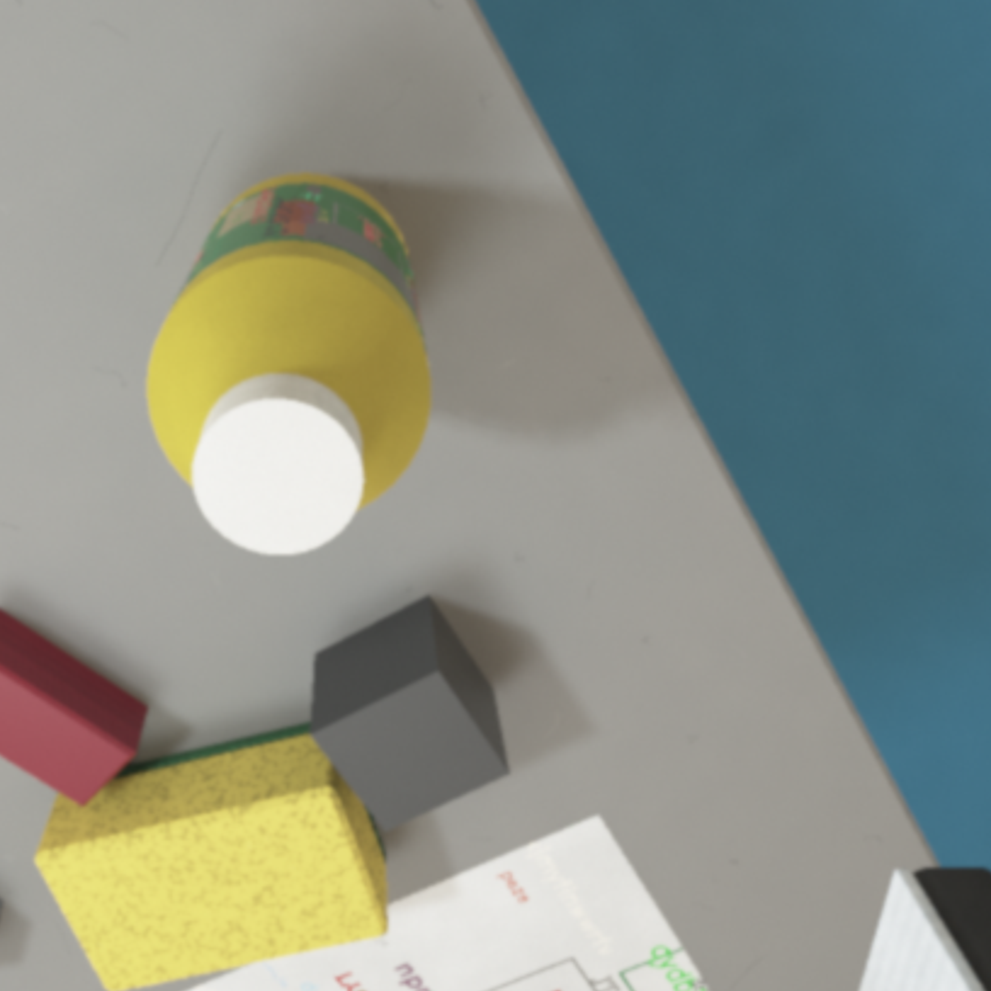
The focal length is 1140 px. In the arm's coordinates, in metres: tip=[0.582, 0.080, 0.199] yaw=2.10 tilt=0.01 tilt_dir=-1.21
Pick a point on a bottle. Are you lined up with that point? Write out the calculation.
Bottle: at (292, 363)
Where the gripper would land: (348, 495)
Offset right in the picture ≈ -0.011 m
Offset up in the picture ≈ 0.018 m
Picture right, in the arm's axes = (cos(yaw), sin(yaw)) = (cos(2.10), sin(2.10)) = (-0.505, 0.863)
Picture up, in the arm's axes = (-sin(yaw), cos(yaw)) = (-0.863, -0.505)
Move = offset right × picture right + offset up × picture up = -0.011 × (-0.505, 0.863) + 0.018 × (-0.863, -0.505) = (-0.010, -0.019) m
Goal = tip + move = (0.582, 0.080) + (-0.010, -0.019) = (0.572, 0.061) m
Length of the move = √((-0.010)² + (-0.019)²) = 0.021 m
Lined up (within 0.02 m)? 0.021 ≥ 0.02, so no
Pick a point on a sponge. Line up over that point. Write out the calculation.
Sponge: at (217, 861)
Where the gripper would land: (348, 495)
Offset right in the picture ≈ -0.043 m
Offset up in the picture ≈ -0.175 m
Picture right, in the arm's axes = (cos(yaw), sin(yaw)) = (cos(2.10), sin(2.10)) = (-0.505, 0.863)
Picture up, in the arm's axes = (-sin(yaw), cos(yaw)) = (-0.863, -0.505)
Move = offset right × picture right + offset up × picture up = -0.043 × (-0.505, 0.863) + (-0.175) × (-0.863, -0.505) = (0.173, 0.051) m
Goal = tip + move = (0.582, 0.080) + (0.173, 0.051) = (0.755, 0.131) m
Length of the move = √(0.173² + 0.051²) = 0.180 m
Lined up before the move (within 0.02 m)? 0.180 ≥ 0.02, so no
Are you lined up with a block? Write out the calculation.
Block: at (406, 715)
Where the gripper would land: (348, 495)
Offset right in the picture ≈ 0.016 m
Offset up in the picture ≈ -0.114 m
Picture right, in the arm's axes = (cos(yaw), sin(yaw)) = (cos(2.10), sin(2.10)) = (-0.505, 0.863)
Picture up, in the arm's axes = (-sin(yaw), cos(yaw)) = (-0.863, -0.505)
Move = offset right × picture right + offset up × picture up = 0.016 × (-0.505, 0.863) + (-0.114) × (-0.863, -0.505) = (0.090, 0.071) m
Goal = tip + move = (0.582, 0.080) + (0.090, 0.071) = (0.672, 0.151) m
Length of the move = √(0.090² + 0.071²) = 0.115 m
Lined up (within 0.02 m)? 0.115 ≥ 0.02, so no
